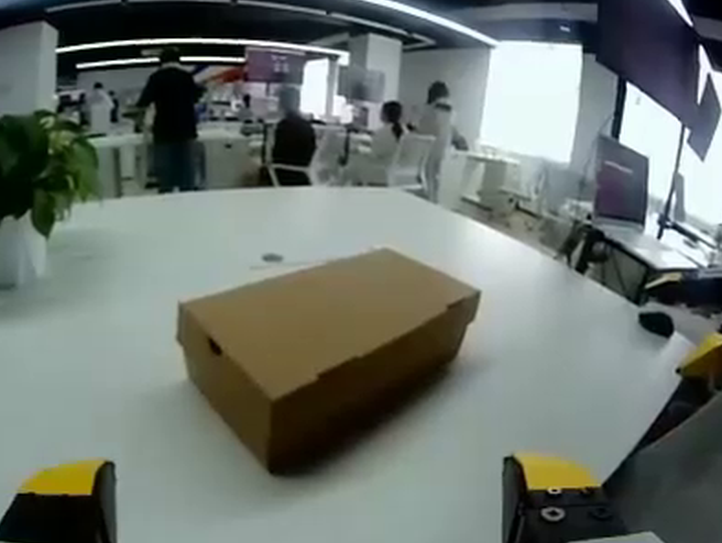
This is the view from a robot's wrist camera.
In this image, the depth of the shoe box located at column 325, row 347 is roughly 30.6 centimetres.
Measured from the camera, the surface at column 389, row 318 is 36.2 centimetres away.
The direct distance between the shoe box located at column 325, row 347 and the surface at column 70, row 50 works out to 707.2 centimetres.
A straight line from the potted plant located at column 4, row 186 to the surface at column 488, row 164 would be 513.2 centimetres long.
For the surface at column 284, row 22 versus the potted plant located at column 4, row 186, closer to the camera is the potted plant located at column 4, row 186.
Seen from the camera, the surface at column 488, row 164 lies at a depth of 481.7 centimetres.
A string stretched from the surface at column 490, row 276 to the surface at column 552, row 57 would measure 541.8 centimetres.
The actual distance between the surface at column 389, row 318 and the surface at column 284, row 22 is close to 691.4 centimetres.
